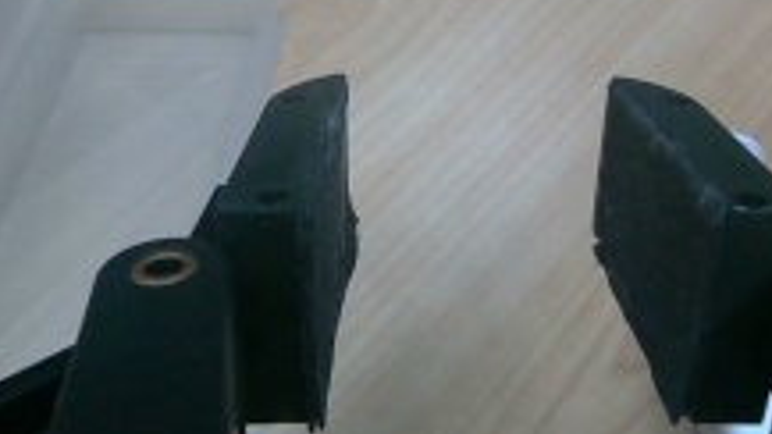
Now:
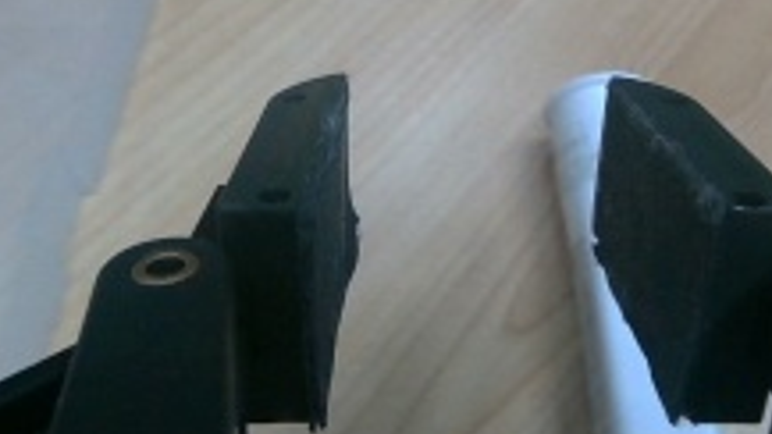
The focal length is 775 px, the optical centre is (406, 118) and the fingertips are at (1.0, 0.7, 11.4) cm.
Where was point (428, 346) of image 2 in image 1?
[546, 379]
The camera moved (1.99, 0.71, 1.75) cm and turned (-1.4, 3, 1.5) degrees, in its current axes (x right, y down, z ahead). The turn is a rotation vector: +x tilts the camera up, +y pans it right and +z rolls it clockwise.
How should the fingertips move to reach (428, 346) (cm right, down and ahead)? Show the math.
In image 1: (546, 379)
Lens distortion: small
With the camera's turn undone = (546, 379) rotated by (1.4, -3, -1.5) degrees = (510, 353)
Disparity in x = 510 - 428 = 82 px
Pixels from centre = 510 - 406 = 104 px
Depth = (focal length * move right - pixels from centre * move ahead) / disparity = (775 * 1.99 - 104 * 1.75) / 82 = (1542.25 - 182) / 82 = 1360.25 / 82 = 16.6 cm
Right of the camera = (x - centre x) * depth / focal length = (428 - 406) * 16.6 / 775 = 0.5 cm
Down from the camera = (y - centre y) * depth / focal length = (346 - 118) * 16.6 / 775 = 4.9 cm
From the fingertips = (right, down, depth) - fingertips = (0.5, 4.9, 16.6) - (1.0, 0.7, 11.4) = (-0.5, 4.2, 5.2) cm
If I closed now, would that point be between the fingertips? no
